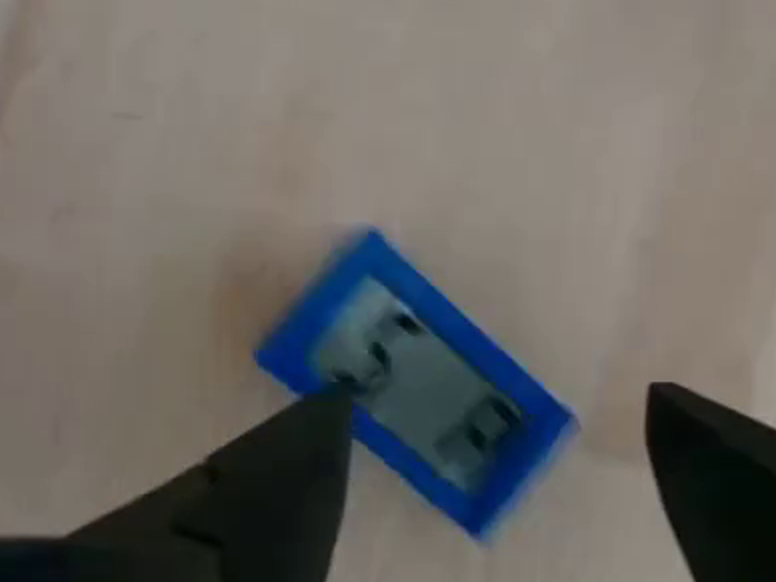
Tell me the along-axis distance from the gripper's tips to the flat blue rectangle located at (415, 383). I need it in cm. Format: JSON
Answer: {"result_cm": 2.4}
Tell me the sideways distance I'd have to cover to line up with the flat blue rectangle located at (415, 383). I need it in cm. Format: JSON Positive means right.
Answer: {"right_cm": -1.4}
